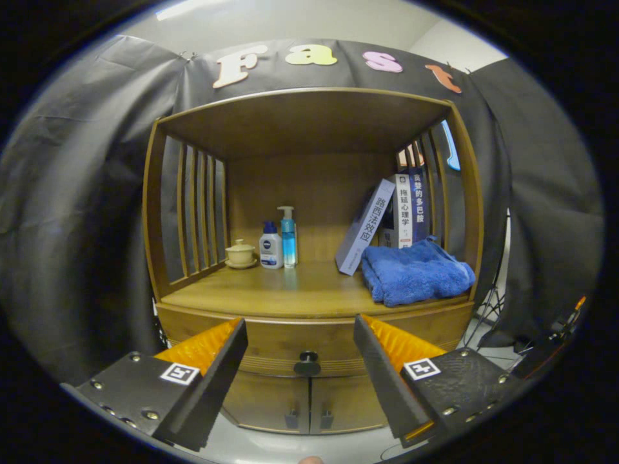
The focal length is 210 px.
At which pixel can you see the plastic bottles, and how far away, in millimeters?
[275, 241], 533 millimeters

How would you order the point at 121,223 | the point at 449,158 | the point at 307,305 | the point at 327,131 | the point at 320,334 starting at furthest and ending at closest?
the point at 449,158 → the point at 121,223 → the point at 327,131 → the point at 307,305 → the point at 320,334

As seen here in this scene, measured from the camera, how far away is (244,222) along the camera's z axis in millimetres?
630

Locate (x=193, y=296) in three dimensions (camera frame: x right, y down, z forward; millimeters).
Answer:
(-211, 134, 326)

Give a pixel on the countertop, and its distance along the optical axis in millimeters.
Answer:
(270,293), 362 millimeters

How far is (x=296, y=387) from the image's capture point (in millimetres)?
261

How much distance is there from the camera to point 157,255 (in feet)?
0.987

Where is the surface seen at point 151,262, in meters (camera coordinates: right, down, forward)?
(-0.270, 0.057, 0.286)

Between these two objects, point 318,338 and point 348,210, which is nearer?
point 318,338

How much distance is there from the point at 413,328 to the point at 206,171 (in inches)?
23.09

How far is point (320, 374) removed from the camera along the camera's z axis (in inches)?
10.37

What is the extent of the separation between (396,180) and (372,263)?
0.231 meters

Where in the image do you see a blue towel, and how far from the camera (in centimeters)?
(415, 270), 27.8 centimeters

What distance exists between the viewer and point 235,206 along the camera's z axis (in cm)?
62.8

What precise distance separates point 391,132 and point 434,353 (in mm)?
502

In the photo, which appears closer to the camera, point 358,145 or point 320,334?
point 320,334

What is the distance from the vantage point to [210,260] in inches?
19.61

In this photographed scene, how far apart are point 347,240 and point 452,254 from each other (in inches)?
18.41

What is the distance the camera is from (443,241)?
35.5 centimetres

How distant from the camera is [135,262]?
545mm
